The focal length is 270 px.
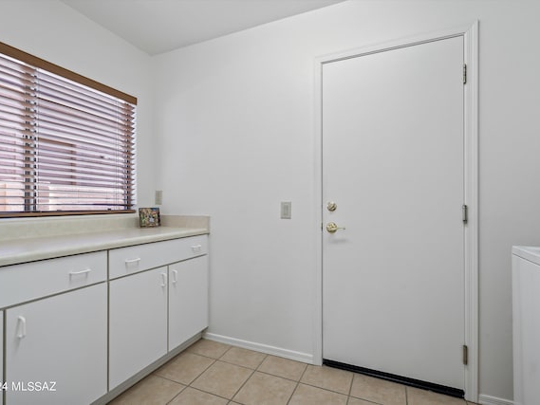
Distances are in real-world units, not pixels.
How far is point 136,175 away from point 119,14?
118cm

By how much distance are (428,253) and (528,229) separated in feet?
1.59

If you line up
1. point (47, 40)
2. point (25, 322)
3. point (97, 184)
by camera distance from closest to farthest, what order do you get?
point (25, 322)
point (47, 40)
point (97, 184)

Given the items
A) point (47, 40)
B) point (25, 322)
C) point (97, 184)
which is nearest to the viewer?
point (25, 322)

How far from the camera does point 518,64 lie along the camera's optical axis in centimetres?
138

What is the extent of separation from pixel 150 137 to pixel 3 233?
4.18ft

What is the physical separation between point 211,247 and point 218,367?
85 centimetres

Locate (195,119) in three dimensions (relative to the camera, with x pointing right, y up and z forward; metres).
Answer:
(-0.62, 0.69, 2.27)

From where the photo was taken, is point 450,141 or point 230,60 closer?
point 450,141

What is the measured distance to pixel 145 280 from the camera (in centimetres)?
164

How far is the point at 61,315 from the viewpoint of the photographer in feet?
4.00

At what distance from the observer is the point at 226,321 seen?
6.99 feet

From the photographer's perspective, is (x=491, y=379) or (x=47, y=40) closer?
(x=491, y=379)

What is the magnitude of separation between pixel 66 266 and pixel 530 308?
2017mm

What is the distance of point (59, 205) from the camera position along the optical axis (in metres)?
1.84

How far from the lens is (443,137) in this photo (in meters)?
1.52

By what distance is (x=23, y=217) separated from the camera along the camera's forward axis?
1646 mm

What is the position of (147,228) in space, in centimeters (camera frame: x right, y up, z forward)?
(-100, -21, 224)

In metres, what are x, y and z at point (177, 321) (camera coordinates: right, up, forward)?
(-0.64, -0.82, 1.88)

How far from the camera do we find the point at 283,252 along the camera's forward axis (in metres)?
1.95

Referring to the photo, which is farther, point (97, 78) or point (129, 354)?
point (97, 78)

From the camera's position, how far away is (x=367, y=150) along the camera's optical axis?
1.70 m

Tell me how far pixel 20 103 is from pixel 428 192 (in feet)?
8.08
